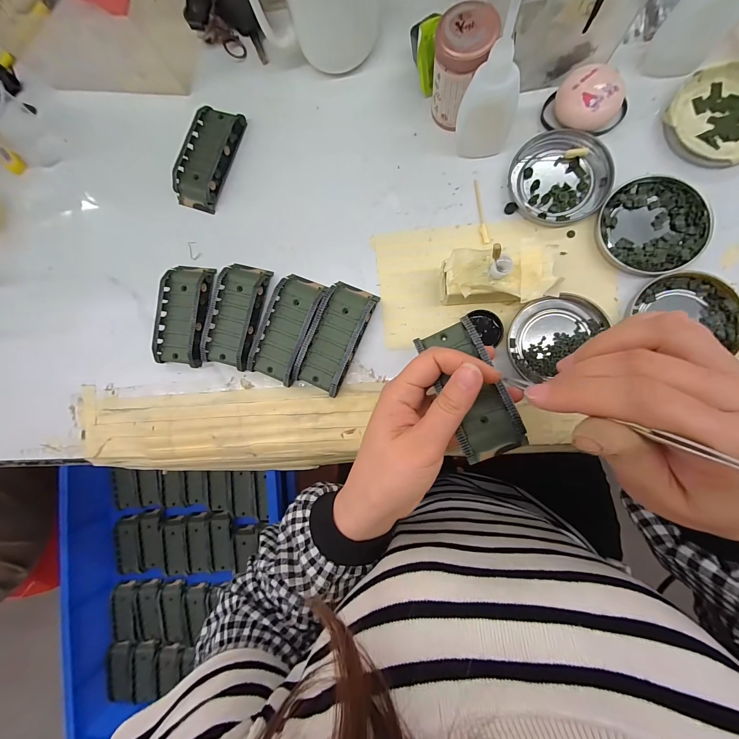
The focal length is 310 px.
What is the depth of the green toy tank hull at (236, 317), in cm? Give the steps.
Opposite edges: (247, 266), (219, 362)
True size ≈ 9.5 cm
Size in pixels = √((247 − 219)² + (362 − 266)²) = 100 px
Distance from the camera = focal length × true size ÷ size in pixels = 310 × 9.5 ÷ 100 = 29.4 cm
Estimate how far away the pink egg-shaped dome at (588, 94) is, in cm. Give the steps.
Opposite edges: (546, 101), (624, 100)
True size ≈ 6.4 cm
Size in pixels = √((624 − 546)² + (101 − 100)²) = 78 px
Distance from the camera = focal length × true size ÷ size in pixels = 310 × 6.4 ÷ 78 = 25.4 cm
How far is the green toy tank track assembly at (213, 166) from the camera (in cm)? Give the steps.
Opposite edges: (222, 112), (187, 207)
True size ≈ 10.0 cm
Size in pixels = √((222 − 187)² + (207 − 112)²) = 101 px
Distance from the camera = focal length × true size ÷ size in pixels = 310 × 10.0 ÷ 101 = 30.7 cm
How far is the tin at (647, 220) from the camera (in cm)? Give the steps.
Opposite edges: (596, 226), (712, 226)
True size ≈ 9.4 cm
Size in pixels = 712 − 596 = 116 px
Distance from the camera = focal length × true size ÷ size in pixels = 310 × 9.4 ÷ 116 = 25.1 cm
